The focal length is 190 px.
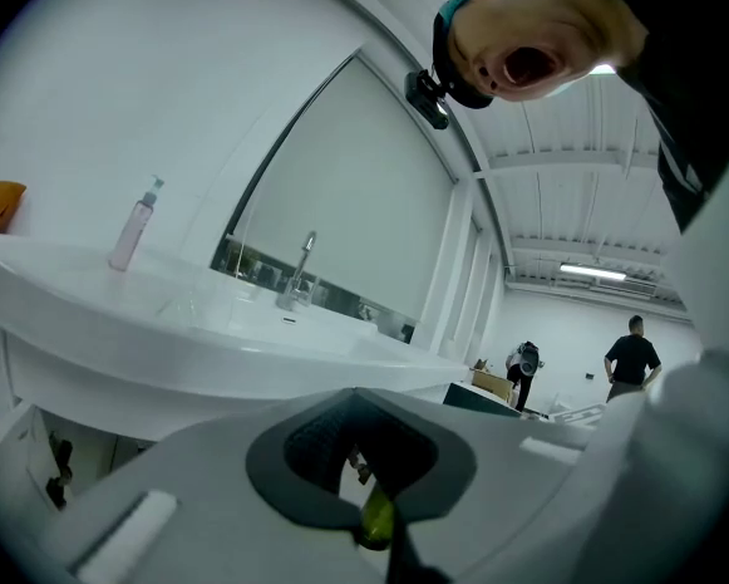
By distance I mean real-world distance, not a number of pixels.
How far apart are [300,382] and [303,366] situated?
0.059 feet

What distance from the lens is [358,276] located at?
42.81 inches

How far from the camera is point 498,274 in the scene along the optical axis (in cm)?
316.1

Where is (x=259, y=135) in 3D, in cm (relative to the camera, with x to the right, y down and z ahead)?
(-35.0, -54.1, 48.3)

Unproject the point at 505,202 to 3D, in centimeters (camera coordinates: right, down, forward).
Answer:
(199.9, -126.3, 223.1)

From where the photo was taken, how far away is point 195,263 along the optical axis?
431mm

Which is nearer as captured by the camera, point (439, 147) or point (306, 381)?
point (306, 381)

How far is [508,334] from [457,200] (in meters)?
3.308

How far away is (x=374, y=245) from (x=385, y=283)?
0.268m

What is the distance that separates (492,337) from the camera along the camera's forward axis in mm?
3685

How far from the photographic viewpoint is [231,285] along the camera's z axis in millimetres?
495

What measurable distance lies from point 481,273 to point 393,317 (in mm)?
1610

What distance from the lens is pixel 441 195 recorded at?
5.538ft

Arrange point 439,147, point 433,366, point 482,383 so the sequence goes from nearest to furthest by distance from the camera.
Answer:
point 433,366 → point 439,147 → point 482,383

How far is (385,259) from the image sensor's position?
123.3cm

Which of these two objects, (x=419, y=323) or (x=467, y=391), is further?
(x=419, y=323)

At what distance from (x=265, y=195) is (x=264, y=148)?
208mm

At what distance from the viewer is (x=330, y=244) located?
932mm

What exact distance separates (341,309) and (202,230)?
0.815 meters

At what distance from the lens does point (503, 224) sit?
2.423 metres

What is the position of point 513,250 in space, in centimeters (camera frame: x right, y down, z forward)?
(268.7, -75.0, 291.6)

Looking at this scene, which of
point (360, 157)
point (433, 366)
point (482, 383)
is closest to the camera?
point (433, 366)
